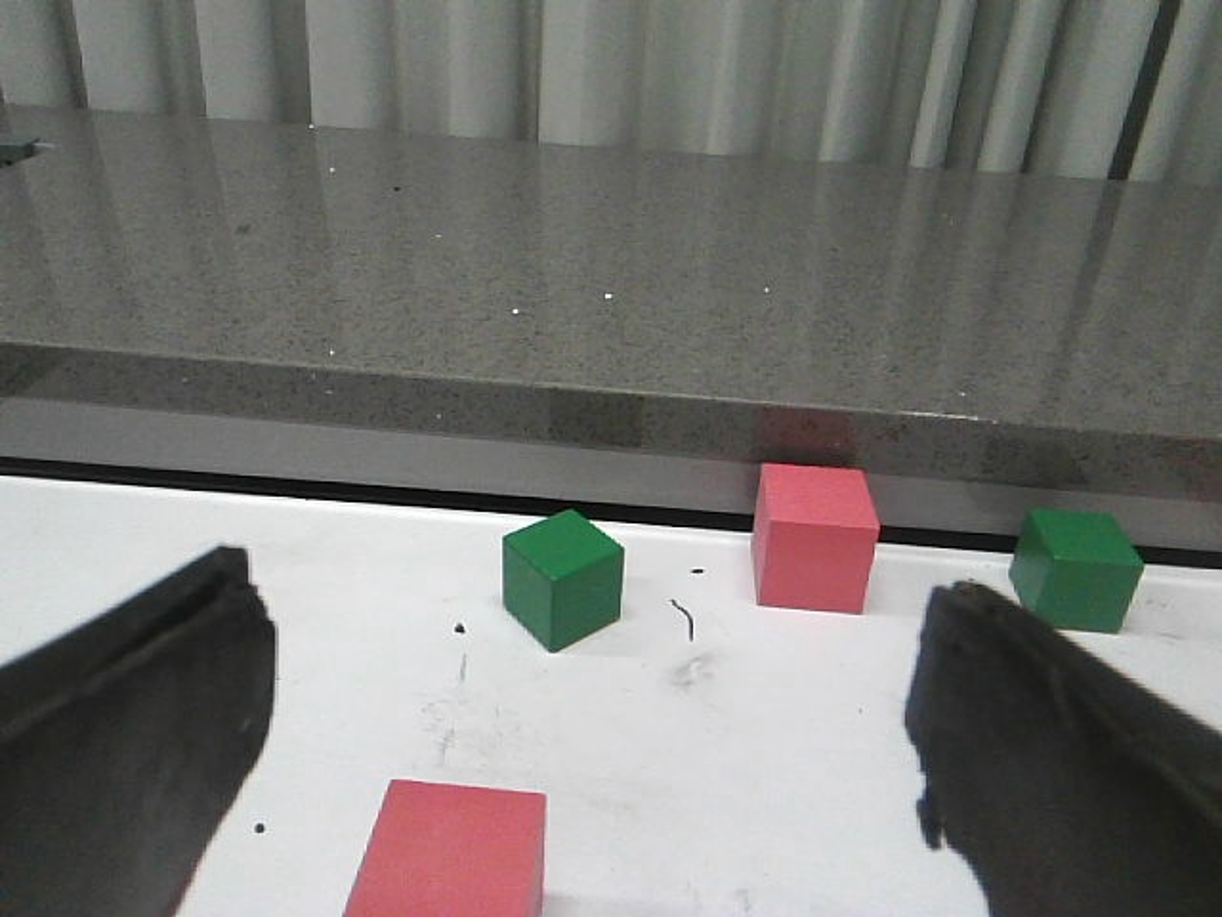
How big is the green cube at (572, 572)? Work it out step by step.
Physical size ≈ 7.5 cm
Edges: (505, 606), (622, 548)
Size in pixels = √((622 − 505)² + (606 − 548)²) = 131 px
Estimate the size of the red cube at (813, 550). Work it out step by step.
Physical size ≈ 8.2 cm
Edges: (810, 607), (820, 466)
Size in pixels = √((820 − 810)² + (607 − 466)²) = 141 px
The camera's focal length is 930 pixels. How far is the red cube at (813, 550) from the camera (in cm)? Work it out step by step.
Depth = focal length × physical size / size in pixels = 930 × 8.2 / 141 = 54.1 cm
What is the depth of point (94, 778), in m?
0.073
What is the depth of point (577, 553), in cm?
49.3
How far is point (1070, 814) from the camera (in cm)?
8.0
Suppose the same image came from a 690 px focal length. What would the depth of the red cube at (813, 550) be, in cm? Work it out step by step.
Depth = focal length × physical size / size in pixels = 690 × 8.2 / 141 = 40.1 cm
